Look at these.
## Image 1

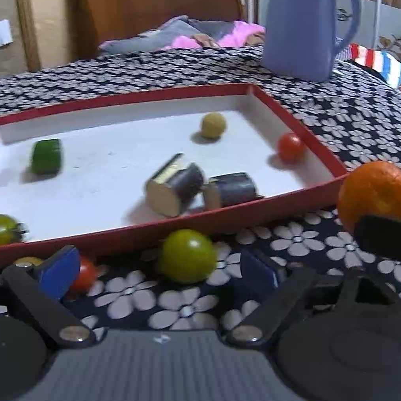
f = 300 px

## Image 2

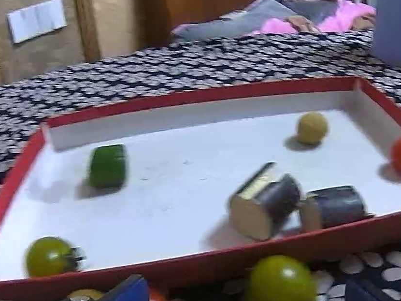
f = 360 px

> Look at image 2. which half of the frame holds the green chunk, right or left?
left
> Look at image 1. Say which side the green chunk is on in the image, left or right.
left
